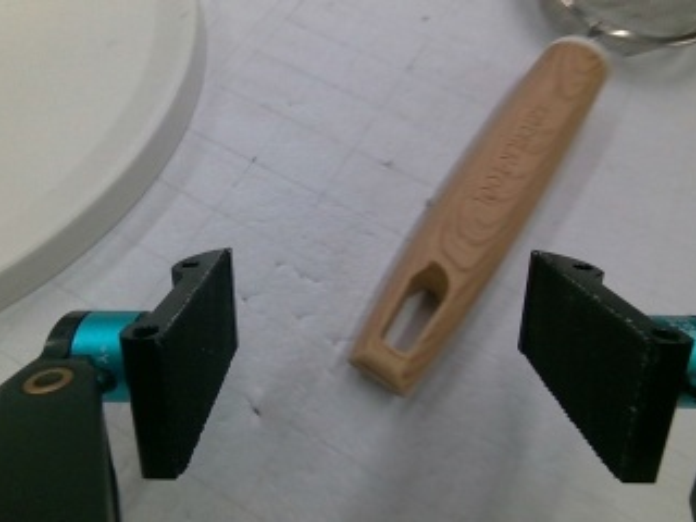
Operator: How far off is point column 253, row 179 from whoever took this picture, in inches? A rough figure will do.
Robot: About 6 inches from the camera.
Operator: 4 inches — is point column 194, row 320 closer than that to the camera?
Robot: yes
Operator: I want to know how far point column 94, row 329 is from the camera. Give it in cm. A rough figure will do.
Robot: Roughly 7 centimetres.
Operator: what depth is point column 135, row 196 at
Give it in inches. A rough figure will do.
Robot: I'd estimate 5 inches.
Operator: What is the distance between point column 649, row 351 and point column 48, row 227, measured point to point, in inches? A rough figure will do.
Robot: Around 5 inches.
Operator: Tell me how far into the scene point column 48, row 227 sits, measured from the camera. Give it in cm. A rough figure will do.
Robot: Its depth is about 12 centimetres.
